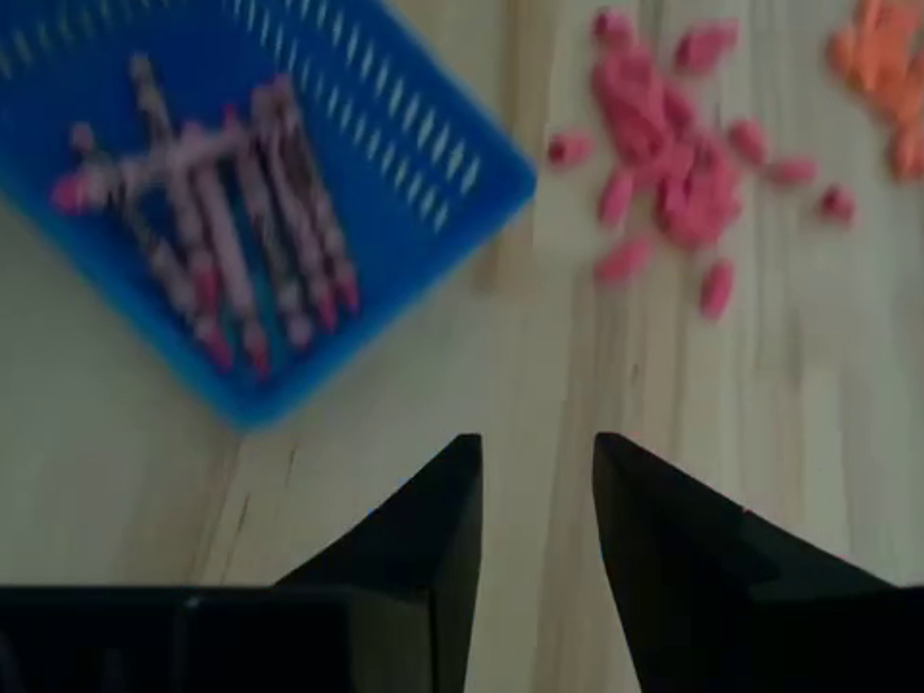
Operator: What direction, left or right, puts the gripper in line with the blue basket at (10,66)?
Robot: Left
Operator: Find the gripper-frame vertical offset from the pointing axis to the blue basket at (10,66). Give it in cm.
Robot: Up: 7.0 cm
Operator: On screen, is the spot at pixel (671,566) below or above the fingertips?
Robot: Below
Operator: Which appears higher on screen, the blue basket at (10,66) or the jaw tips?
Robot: The blue basket at (10,66)
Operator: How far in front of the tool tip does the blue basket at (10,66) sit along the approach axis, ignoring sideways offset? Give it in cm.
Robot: ~11.3 cm
